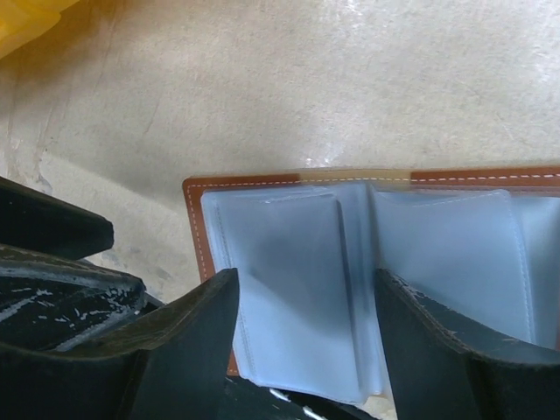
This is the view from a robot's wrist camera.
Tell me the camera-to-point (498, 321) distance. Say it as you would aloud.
One hundred twenty-six millimetres.
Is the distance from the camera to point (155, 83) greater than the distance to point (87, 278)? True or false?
True.
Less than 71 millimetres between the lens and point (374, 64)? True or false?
False.
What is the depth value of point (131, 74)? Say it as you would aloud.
One hundred seventy-two millimetres.
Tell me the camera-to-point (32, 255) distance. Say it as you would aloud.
One hundred ten millimetres.
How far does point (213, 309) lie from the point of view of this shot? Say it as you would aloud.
One hundred eight millimetres.
